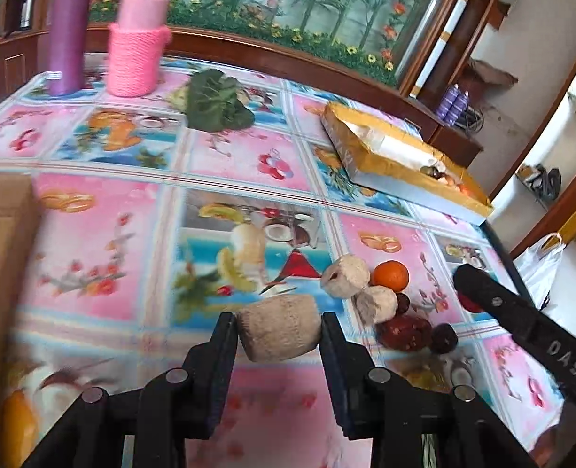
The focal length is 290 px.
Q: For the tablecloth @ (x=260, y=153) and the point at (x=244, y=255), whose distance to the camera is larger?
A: the tablecloth @ (x=260, y=153)
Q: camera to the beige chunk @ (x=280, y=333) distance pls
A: roughly 108 mm
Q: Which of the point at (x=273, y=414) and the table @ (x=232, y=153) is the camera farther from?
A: the table @ (x=232, y=153)
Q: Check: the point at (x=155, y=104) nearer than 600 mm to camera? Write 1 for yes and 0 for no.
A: 1
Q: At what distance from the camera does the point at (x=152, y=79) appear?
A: roughly 332 mm
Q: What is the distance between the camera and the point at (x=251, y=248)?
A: roughly 217 mm
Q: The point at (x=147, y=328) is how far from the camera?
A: roughly 147 mm
